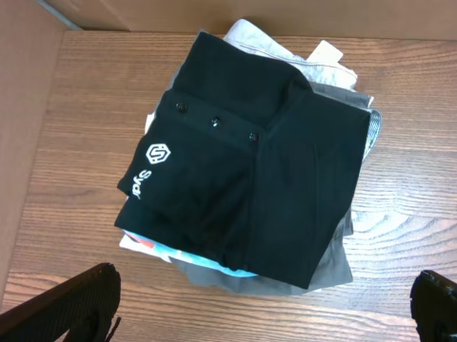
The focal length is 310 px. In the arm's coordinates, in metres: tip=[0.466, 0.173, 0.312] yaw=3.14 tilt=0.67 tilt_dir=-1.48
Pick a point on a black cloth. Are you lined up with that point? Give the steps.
Black cloth: at (242, 200)
Spot straight below the gripper: (280, 253)
Gap right in the image ≈ -0.035 m
Gap up in the image ≈ 0.047 m
Image right, in the arm's axes = (cos(yaw), sin(yaw)) = (cos(3.14), sin(3.14)) = (-1.000, 0.002)
Image up, in the arm's axes = (-sin(yaw), cos(yaw)) = (-0.002, -1.000)
Move = gap right * image right + gap up * image up = -0.035 * (-1.000, 0.002) + 0.047 * (-0.002, -1.000) = (0.035, -0.047) m
Goal = tip + move = (0.466, 0.173) + (0.035, -0.047) = (0.501, 0.126) m
Length of the move = sqrt(0.035^2 + (-0.047)^2) = 0.059 m
Lined up (within 0.02 m)? 0.059 >= 0.02, so no
